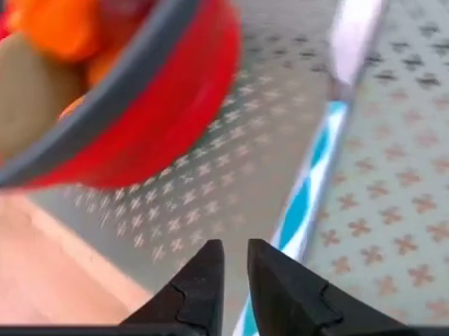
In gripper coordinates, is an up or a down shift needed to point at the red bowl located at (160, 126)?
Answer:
up
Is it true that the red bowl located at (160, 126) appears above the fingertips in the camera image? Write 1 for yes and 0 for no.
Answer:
1
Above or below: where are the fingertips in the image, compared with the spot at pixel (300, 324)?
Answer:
above
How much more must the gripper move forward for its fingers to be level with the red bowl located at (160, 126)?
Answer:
0.053m
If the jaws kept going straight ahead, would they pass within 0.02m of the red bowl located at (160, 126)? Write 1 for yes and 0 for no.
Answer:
0
